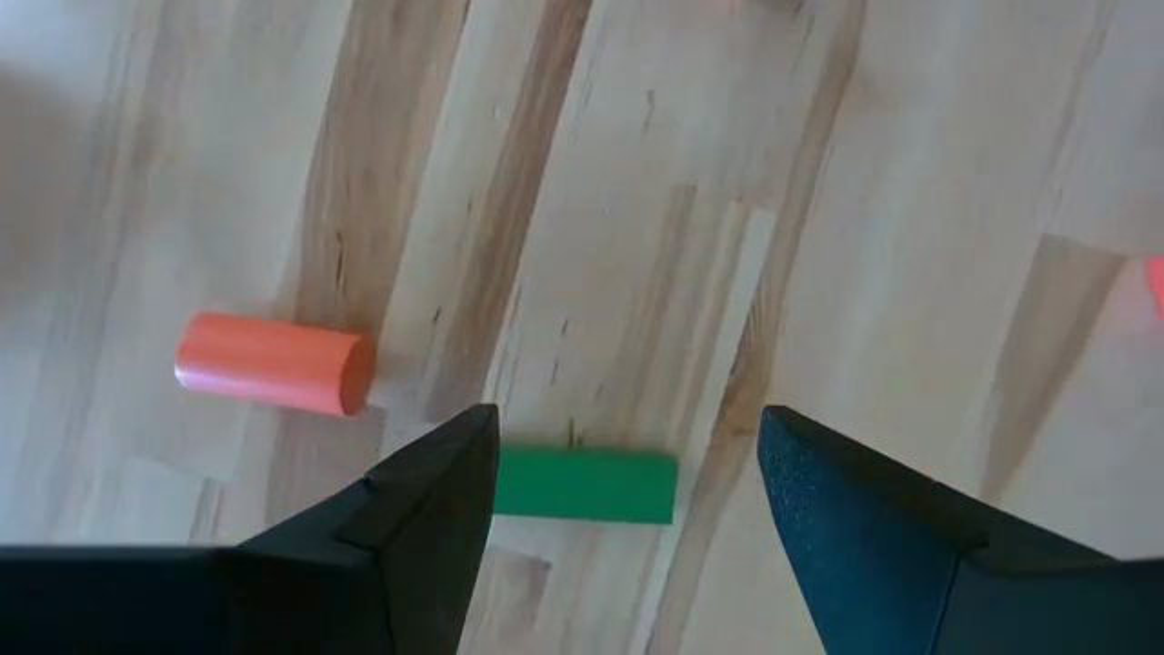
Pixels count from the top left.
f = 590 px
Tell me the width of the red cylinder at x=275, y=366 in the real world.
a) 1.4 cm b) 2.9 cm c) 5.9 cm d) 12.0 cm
b
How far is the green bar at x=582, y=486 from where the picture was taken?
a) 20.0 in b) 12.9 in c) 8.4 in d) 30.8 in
c
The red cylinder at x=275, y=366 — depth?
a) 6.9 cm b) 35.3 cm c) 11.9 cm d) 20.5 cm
d
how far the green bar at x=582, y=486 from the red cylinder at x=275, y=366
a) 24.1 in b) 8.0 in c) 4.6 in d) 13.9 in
c
